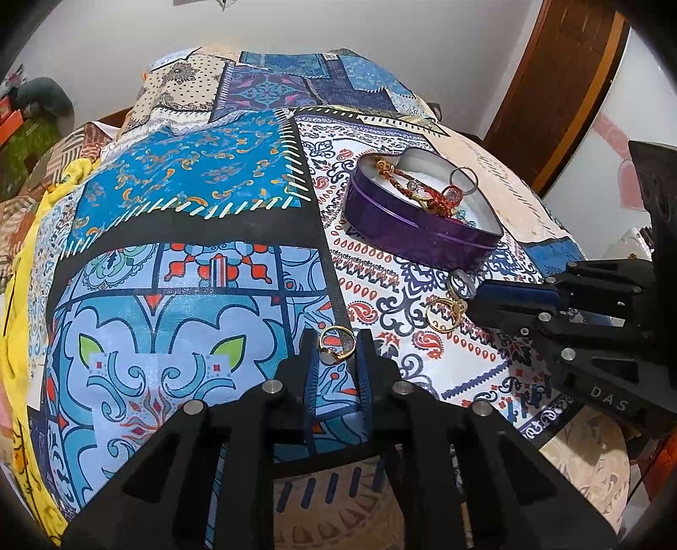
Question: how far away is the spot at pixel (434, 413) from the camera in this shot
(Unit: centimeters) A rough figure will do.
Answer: 6 cm

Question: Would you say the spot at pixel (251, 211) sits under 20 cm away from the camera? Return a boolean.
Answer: True

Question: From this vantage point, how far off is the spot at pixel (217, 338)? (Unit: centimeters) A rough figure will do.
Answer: 10 cm

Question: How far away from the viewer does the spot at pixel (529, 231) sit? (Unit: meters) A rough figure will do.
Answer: 0.22 m

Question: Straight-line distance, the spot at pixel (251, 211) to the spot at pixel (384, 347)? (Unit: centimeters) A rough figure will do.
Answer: 11 cm

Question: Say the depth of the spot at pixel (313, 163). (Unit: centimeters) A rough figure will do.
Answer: 20 cm

